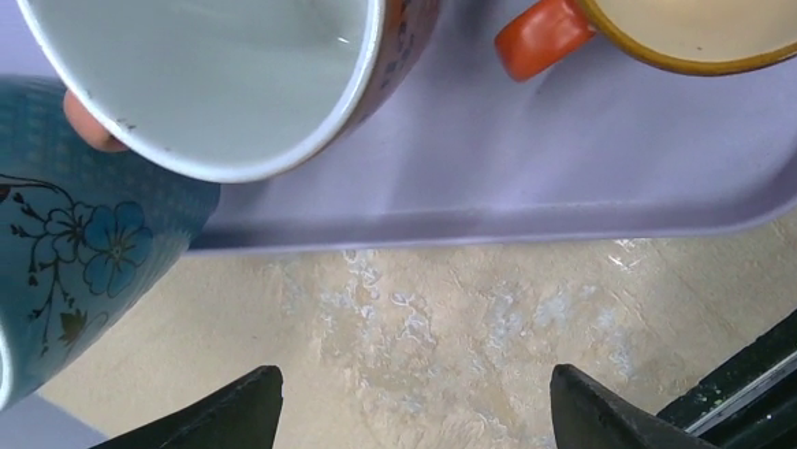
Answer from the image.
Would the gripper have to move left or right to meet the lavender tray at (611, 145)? right
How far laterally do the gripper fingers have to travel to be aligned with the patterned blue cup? left by 7.8cm
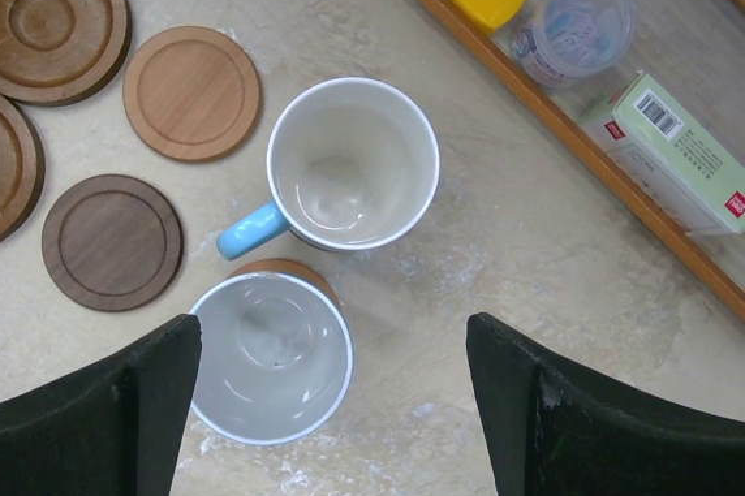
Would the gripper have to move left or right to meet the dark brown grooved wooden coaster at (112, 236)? left
